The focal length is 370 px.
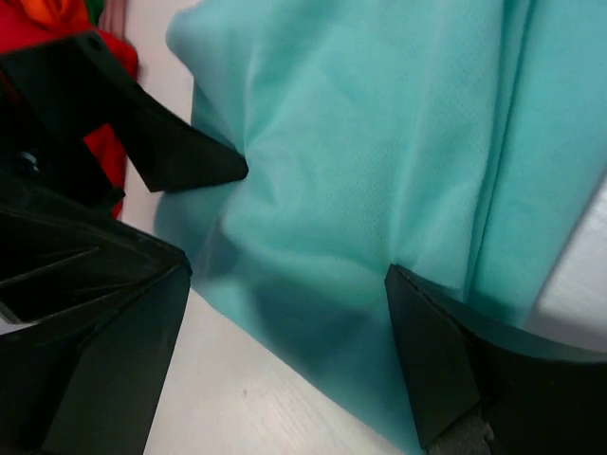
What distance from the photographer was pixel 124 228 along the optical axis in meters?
0.149

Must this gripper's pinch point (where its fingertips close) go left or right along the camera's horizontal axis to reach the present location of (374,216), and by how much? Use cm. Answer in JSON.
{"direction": "right", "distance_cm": 3.4}

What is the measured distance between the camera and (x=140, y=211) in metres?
0.387

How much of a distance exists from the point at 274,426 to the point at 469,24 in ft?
0.716

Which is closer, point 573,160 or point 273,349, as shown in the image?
point 573,160

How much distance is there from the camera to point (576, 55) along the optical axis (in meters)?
0.102

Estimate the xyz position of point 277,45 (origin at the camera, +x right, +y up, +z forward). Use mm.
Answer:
(-12, 88, 174)

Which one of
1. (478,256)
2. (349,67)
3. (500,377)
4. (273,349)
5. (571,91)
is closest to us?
(500,377)

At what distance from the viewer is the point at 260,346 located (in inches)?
8.93

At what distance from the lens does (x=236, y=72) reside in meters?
0.198

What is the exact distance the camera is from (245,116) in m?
0.203

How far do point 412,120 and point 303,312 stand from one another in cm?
9.3

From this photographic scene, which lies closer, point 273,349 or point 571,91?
point 571,91

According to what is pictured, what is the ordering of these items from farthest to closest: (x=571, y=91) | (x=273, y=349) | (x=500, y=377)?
(x=273, y=349)
(x=571, y=91)
(x=500, y=377)

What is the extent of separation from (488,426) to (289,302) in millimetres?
111

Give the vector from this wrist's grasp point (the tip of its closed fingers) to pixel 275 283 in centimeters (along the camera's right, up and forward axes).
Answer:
(-0.7, -0.8, 2.9)

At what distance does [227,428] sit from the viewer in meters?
0.263

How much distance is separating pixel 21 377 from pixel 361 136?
130mm

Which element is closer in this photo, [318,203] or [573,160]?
[573,160]

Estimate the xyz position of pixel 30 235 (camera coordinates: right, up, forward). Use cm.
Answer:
(-10.7, -0.1, 14.4)

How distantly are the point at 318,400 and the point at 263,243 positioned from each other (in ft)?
0.280

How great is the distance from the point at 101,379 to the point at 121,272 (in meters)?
0.078

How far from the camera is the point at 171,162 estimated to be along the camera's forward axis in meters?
0.232

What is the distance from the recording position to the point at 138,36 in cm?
36.8

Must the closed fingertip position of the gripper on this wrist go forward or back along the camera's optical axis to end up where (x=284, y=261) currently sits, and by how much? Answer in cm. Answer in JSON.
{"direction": "forward", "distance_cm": 2.8}

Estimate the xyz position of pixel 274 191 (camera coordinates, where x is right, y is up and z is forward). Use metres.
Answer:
(-0.014, 0.020, 0.181)

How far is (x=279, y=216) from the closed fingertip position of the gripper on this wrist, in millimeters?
37
